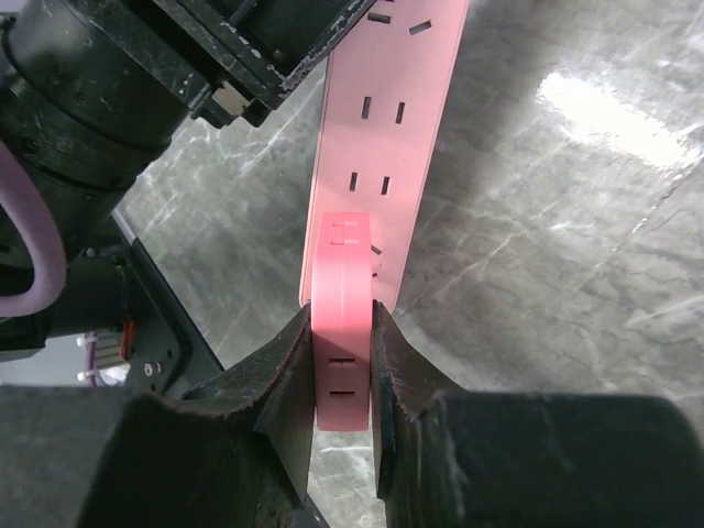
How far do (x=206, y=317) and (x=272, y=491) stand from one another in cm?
25.3

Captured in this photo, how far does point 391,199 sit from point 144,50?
0.095 m

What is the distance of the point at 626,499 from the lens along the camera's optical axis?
29mm

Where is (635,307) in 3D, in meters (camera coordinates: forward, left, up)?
(0.157, -0.101, -0.017)

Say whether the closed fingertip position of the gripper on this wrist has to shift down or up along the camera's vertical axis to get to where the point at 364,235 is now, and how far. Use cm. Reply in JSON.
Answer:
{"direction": "up", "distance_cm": 2.7}

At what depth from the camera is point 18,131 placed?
5.56 inches

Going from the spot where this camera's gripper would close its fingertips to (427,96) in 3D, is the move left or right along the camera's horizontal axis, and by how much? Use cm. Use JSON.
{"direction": "right", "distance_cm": 2.9}

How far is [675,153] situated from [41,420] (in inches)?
7.24

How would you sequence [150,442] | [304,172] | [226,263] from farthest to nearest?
1. [226,263]
2. [304,172]
3. [150,442]

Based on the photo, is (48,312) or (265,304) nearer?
(265,304)

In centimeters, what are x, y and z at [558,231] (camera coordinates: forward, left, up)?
(17.2, -7.9, 1.2)

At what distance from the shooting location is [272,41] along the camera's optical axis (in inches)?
5.08

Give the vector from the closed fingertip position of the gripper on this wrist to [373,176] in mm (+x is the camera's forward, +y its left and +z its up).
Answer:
(17, -10, 51)

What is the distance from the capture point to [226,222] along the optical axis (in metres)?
0.297

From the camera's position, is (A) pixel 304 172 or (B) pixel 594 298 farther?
(A) pixel 304 172

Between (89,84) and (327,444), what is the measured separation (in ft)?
0.686

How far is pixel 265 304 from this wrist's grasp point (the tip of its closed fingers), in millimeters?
139

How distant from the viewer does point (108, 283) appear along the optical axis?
0.343 m

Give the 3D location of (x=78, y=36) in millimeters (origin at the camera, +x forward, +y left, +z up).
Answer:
(129, 84, 67)

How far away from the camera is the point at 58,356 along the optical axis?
0.471 meters

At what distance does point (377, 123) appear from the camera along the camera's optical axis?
0.518ft

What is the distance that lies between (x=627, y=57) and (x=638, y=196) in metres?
0.051

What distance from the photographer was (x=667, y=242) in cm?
15.1

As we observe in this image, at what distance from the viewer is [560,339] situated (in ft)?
0.567

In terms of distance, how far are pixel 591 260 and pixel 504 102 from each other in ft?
0.244

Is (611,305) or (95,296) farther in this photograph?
(95,296)

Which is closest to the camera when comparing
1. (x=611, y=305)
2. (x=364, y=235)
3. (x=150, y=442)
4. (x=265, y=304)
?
(x=150, y=442)
